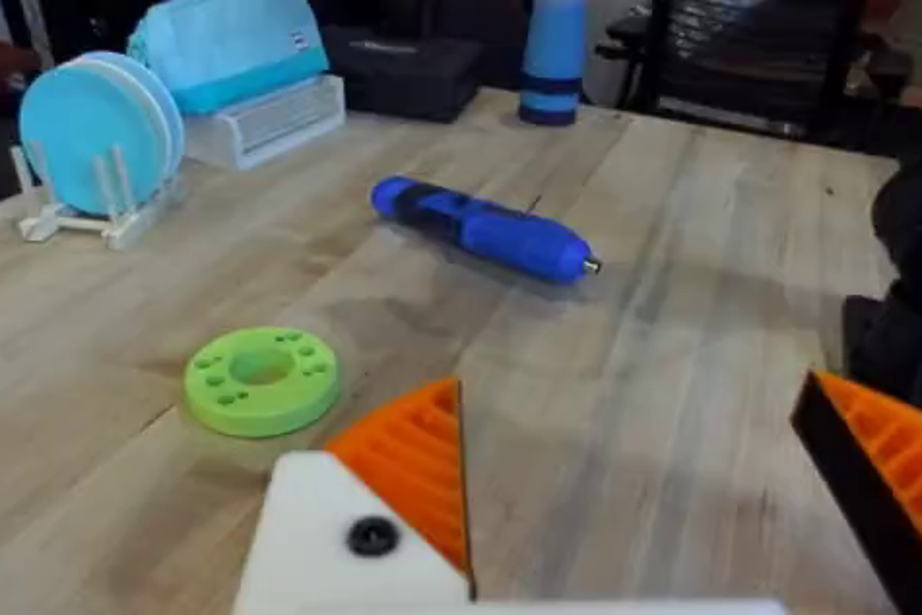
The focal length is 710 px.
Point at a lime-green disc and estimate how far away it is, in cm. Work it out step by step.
Position in the image: (264, 371)
Endpoints: (185, 381), (336, 381)
Size in pixels = 336 − 185 = 151 px
Actual size ≈ 8.7 cm
Depth = focal length × actual size ÷ size in pixels = 710 × 8.7 ÷ 151 = 40.9 cm
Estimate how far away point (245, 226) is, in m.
0.617
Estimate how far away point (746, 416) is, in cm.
45.0
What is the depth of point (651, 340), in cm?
51.2
